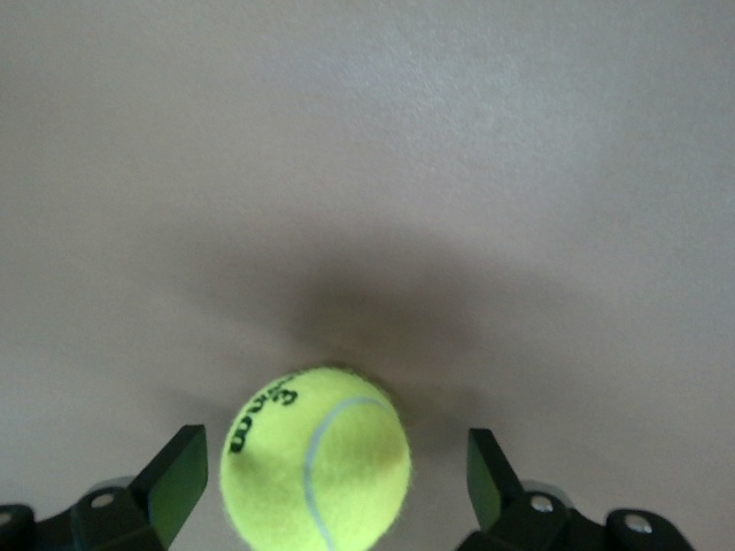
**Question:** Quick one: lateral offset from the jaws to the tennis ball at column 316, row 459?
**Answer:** Left by 0.2 inches

